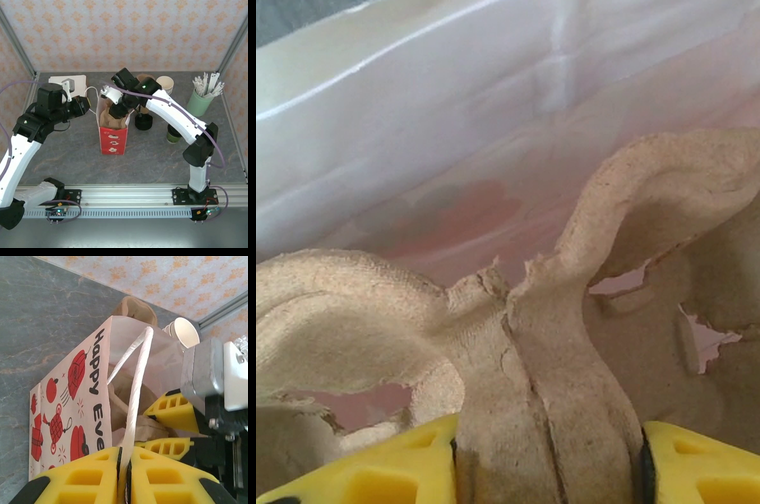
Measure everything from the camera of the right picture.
1. Euclidean distance, fingertips → the brown moulded-pulp cup tray at x=686, y=275, in m?
0.067 metres
